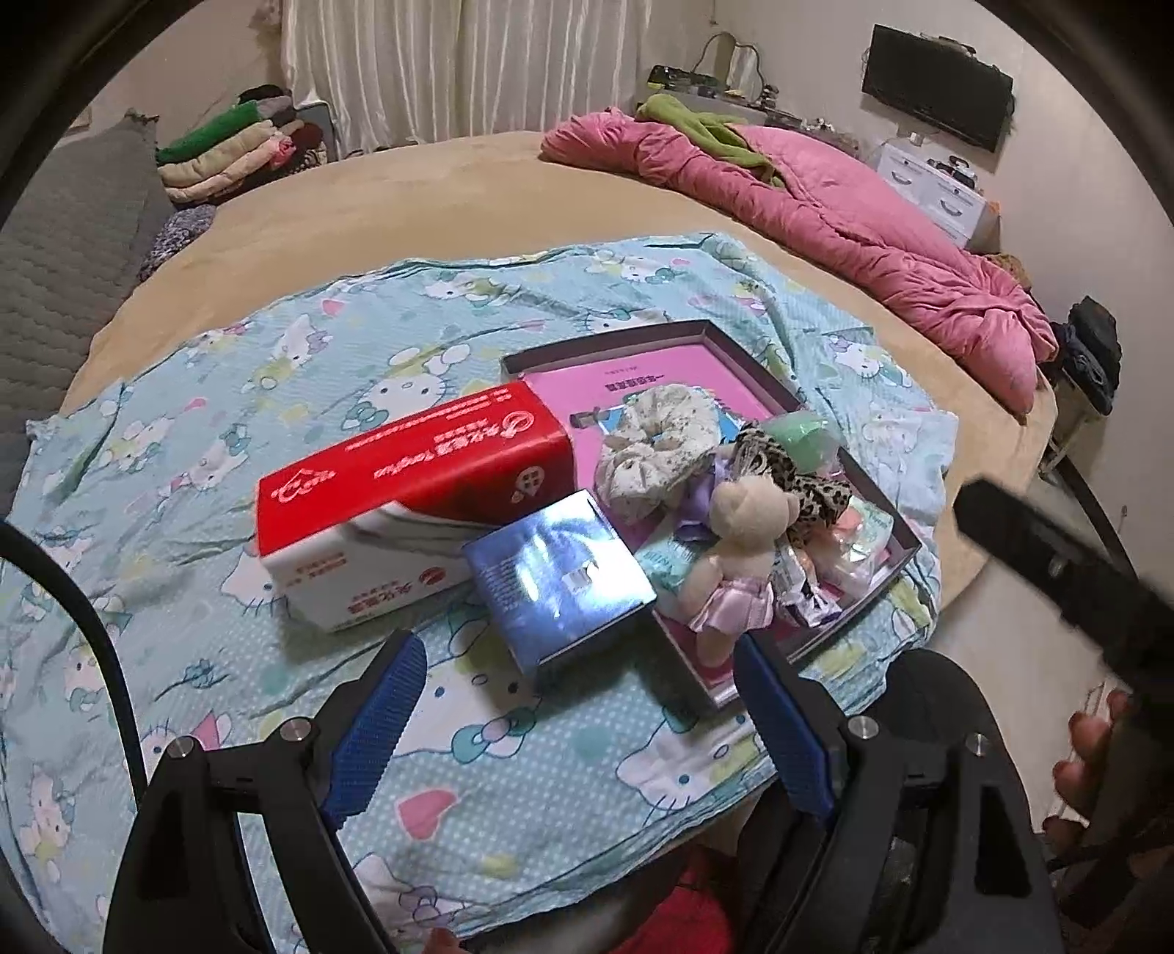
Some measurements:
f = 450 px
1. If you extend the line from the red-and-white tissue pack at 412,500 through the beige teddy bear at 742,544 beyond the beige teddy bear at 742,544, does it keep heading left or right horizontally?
Right.
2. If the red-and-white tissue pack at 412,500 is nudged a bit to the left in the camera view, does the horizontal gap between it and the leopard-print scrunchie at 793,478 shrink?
No.
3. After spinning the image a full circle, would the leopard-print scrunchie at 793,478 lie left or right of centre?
Right.
